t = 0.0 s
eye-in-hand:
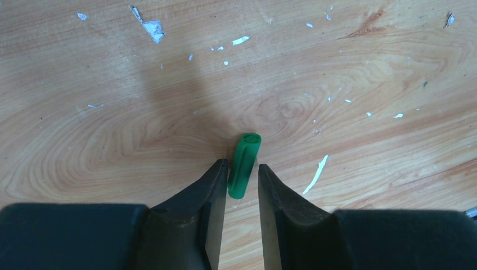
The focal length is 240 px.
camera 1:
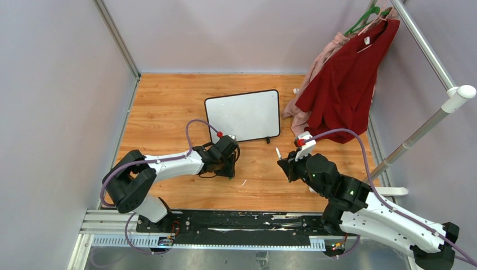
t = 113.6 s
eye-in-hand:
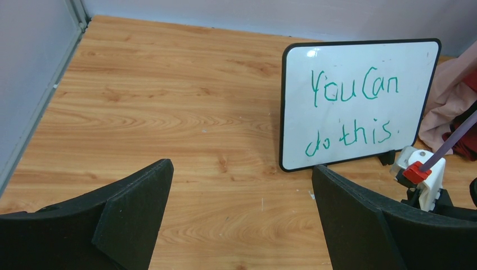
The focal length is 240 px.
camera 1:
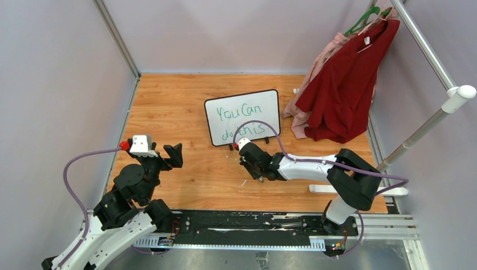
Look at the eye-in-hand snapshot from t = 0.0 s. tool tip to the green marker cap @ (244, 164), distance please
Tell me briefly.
Measured from the fingertips, the green marker cap @ (244, 164) is 0.6 cm away.
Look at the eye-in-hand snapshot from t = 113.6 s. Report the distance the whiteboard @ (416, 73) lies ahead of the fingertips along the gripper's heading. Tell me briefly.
The along-axis distance from the fingertips to the whiteboard @ (416, 73) works out to 28.0 cm.
